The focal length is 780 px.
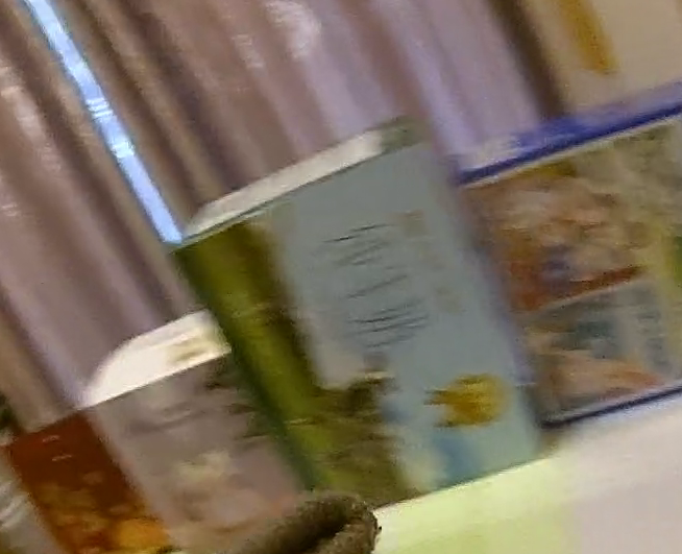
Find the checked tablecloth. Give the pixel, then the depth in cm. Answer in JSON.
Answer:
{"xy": [668, 527], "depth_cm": 47.8}

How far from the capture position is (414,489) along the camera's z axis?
0.626 m

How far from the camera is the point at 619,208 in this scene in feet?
1.852

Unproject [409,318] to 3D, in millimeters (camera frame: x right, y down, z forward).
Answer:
(50, 30, 572)

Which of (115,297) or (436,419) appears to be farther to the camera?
(115,297)

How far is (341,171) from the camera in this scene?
53.8 cm

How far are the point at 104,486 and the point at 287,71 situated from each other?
0.953 metres

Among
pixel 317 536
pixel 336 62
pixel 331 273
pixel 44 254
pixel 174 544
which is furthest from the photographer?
pixel 44 254

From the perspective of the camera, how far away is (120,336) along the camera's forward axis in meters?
1.634

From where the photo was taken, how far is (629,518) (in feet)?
1.649

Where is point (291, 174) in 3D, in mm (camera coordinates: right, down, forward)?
(-37, -80, 600)

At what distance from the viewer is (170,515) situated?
0.652 metres

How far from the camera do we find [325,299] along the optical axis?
568 millimetres

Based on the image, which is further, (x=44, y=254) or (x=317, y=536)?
(x=44, y=254)

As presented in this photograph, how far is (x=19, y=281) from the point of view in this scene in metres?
1.546

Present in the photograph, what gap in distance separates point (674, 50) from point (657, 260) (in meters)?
0.256

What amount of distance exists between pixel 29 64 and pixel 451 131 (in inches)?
32.41

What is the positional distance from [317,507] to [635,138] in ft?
1.606
